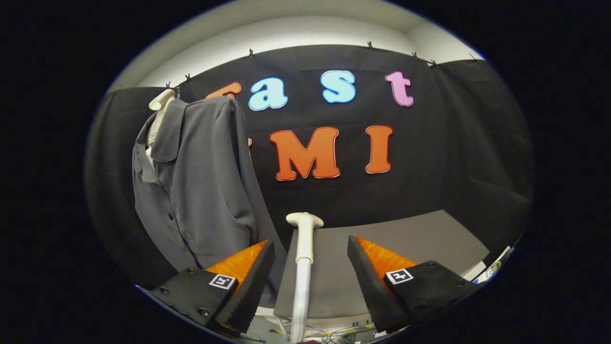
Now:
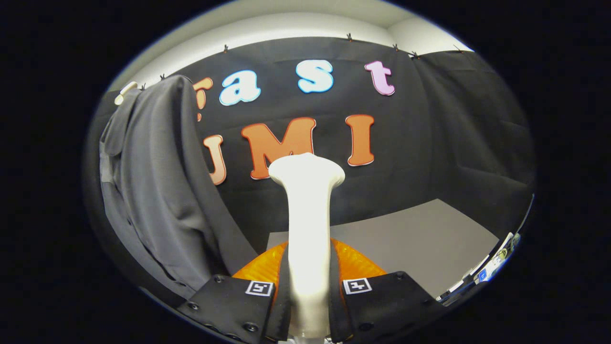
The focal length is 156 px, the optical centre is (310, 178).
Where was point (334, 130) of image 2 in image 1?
[354, 139]
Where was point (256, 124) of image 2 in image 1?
[283, 130]
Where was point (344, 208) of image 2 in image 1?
[360, 212]
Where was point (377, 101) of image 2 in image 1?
[396, 112]
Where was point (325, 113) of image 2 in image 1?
[347, 123]
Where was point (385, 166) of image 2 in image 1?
[400, 174]
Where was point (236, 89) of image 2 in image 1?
[264, 96]
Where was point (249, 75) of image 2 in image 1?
[277, 83]
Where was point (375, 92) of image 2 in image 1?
[394, 103]
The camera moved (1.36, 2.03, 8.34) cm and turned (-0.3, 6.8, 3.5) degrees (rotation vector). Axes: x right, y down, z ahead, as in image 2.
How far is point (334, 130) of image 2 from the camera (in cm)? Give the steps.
Match in image 1: (354, 139)
Lens distortion: too large to triangulate
Depth by eye ≈ 82.9 cm
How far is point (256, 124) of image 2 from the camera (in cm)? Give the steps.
Match in image 1: (283, 130)
Lens distortion: too large to triangulate
Depth by eye ≈ 76.2 cm
